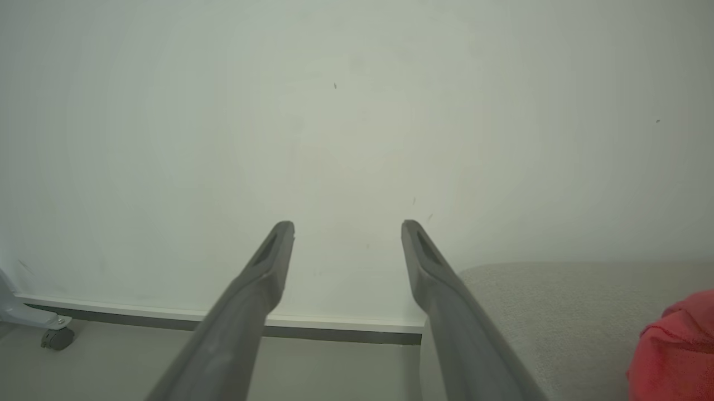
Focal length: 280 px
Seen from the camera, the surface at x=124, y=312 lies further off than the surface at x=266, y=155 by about 180 millimetres.
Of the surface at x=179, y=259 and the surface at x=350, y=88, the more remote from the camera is the surface at x=179, y=259.
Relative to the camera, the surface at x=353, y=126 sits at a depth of 495 millimetres.
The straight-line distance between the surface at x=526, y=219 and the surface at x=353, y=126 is 378 millimetres.
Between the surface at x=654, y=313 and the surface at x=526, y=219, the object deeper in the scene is the surface at x=526, y=219.
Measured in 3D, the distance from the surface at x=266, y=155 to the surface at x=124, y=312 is 621 millimetres.
